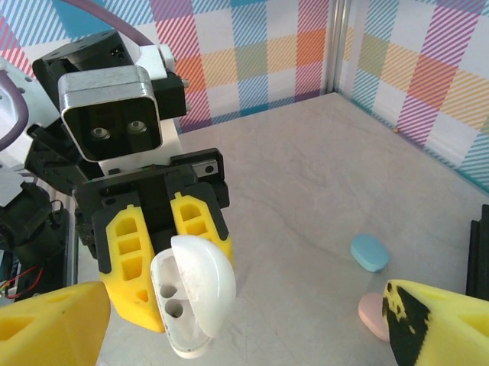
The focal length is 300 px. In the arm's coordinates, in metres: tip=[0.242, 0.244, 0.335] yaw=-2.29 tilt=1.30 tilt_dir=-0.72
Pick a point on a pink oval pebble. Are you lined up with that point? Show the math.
Pink oval pebble: at (370, 303)
Going straight down, the gripper lands: below the picture
Gap right in the picture ≈ 0.154 m
Gap up in the picture ≈ 0.139 m
Picture right, in the arm's axes = (cos(yaw), sin(yaw)) = (cos(-2.29), sin(-2.29)) = (-0.659, -0.752)
Picture up, in the arm's axes = (-sin(yaw), cos(yaw)) = (0.752, -0.659)
Move = gap right * picture right + gap up * picture up = 0.154 * (-0.659, -0.752) + 0.139 * (0.752, -0.659) = (0.003, -0.207) m
New position = tip + move = (0.242, 0.244) + (0.003, -0.207) = (0.245, 0.037) m
Length of the move = sqrt(0.003^2 + (-0.207)^2) = 0.207 m
Lined up (within 0.02 m)? 0.207 >= 0.02, so no
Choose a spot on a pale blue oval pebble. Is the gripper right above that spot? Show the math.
Pale blue oval pebble: at (369, 252)
Going straight down, the gripper lands: below the picture
Gap right in the picture ≈ 0.176 m
Gap up in the picture ≈ 0.217 m
Picture right, in the arm's axes = (cos(yaw), sin(yaw)) = (cos(-2.29), sin(-2.29)) = (-0.659, -0.752)
Picture up, in the arm's axes = (-sin(yaw), cos(yaw)) = (0.752, -0.659)
Move = gap right * picture right + gap up * picture up = 0.176 * (-0.659, -0.752) + 0.217 * (0.752, -0.659) = (0.047, -0.275) m
New position = tip + move = (0.242, 0.244) + (0.047, -0.275) = (0.289, -0.031) m
Length of the move = sqrt(0.047^2 + (-0.275)^2) = 0.279 m
Lined up (within 0.02 m)? 0.279 >= 0.02, so no
